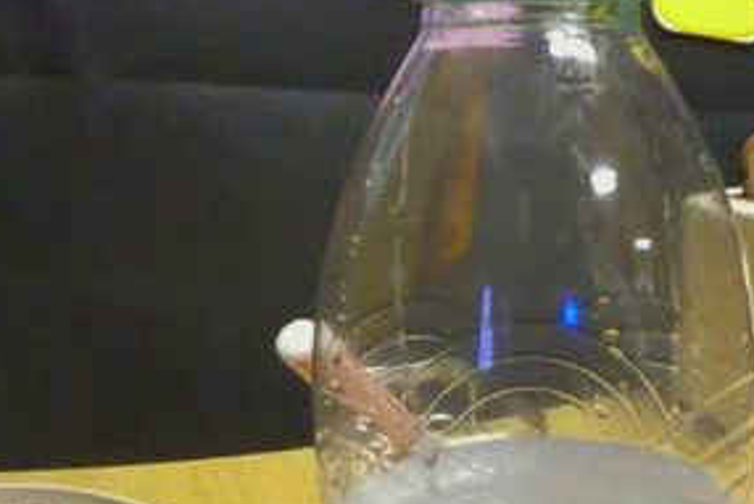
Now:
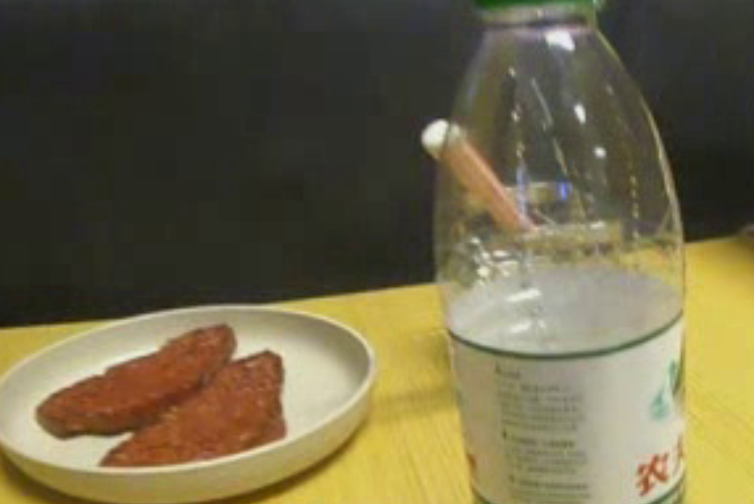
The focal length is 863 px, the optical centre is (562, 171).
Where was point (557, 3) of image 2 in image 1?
moved
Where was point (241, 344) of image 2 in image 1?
out of view
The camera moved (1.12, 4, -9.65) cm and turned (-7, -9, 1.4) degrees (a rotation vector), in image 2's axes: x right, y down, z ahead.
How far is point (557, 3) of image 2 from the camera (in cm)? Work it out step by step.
In image 1: it moved, so can't triangulate
Depth by eye ≈ 19.4 cm
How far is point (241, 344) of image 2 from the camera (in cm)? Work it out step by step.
In image 1: out of view, so can't triangulate
Depth by eye ≈ 46.3 cm
